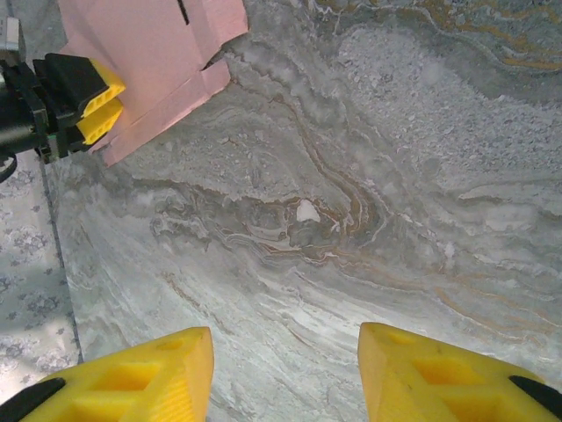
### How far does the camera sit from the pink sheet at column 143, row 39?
around 33.2 centimeters

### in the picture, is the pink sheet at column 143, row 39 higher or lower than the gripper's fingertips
higher

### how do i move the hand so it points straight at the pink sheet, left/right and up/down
left: 13.5 centimeters / up: 8.2 centimeters

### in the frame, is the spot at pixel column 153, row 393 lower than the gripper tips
yes

